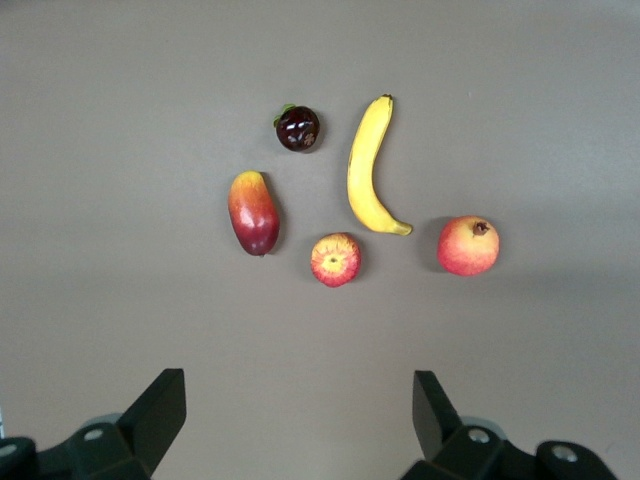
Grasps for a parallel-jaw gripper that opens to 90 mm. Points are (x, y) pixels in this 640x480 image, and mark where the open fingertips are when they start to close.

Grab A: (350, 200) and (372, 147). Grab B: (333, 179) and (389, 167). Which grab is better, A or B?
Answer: B

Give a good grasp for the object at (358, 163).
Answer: [[340, 177], [382, 169]]

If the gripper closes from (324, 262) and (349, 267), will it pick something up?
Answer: No

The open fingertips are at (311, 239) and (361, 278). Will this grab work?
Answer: Yes

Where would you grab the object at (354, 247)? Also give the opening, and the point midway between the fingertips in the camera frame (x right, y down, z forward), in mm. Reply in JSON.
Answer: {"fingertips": [[311, 240], [362, 277]], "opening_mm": 89, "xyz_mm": [19, 20, 546]}

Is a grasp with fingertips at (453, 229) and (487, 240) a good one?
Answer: No

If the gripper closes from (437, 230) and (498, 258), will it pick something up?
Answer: Yes

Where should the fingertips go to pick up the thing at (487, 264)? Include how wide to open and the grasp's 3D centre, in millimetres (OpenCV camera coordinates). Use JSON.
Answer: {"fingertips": [[444, 273], [488, 218]], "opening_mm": 90, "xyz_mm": [187, 3, 505]}

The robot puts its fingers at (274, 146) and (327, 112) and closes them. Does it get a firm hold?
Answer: Yes

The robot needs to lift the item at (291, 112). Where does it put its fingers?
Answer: [[284, 155], [316, 104]]

